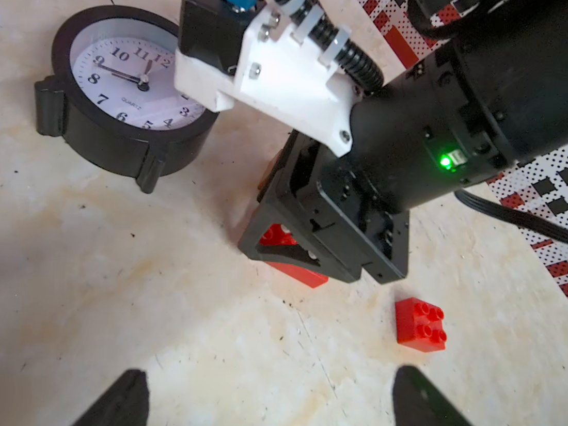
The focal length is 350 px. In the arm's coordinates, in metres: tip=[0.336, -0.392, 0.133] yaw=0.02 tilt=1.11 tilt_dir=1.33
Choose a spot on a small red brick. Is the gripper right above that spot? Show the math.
Small red brick: pixel (420, 322)
Going straight down, the gripper lands at: (162, 408)
Error right in the picture ≈ 0.185 m
Error up in the picture ≈ 0.057 m
Picture right, in the arm's axes = (cos(yaw), sin(yaw)) = (cos(0.02), sin(0.02)) = (1.000, 0.020)
Picture up, in the arm's axes = (-sin(yaw), cos(yaw)) = (-0.020, 1.000)
Move = error right × picture right + error up × picture up = 0.185 × (1.000, 0.020) + 0.057 × (-0.020, 1.000) = (0.184, 0.061) m
New position = tip + move = (0.336, -0.392) + (0.184, 0.061) = (0.520, -0.331) m
Length of the move = √(0.184² + 0.061²) = 0.194 m
Lined up (within 0.02 m)? 0.194 ≥ 0.02, so no
